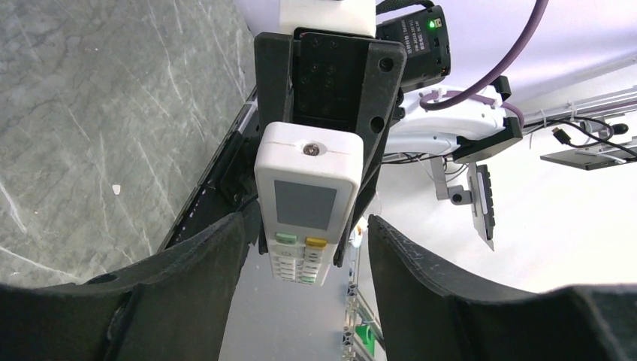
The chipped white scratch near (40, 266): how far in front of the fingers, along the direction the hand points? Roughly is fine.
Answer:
2 centimeters.
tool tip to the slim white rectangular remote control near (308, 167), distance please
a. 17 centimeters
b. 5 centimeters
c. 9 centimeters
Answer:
b
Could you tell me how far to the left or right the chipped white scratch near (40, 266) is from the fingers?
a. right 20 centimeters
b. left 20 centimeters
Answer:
b
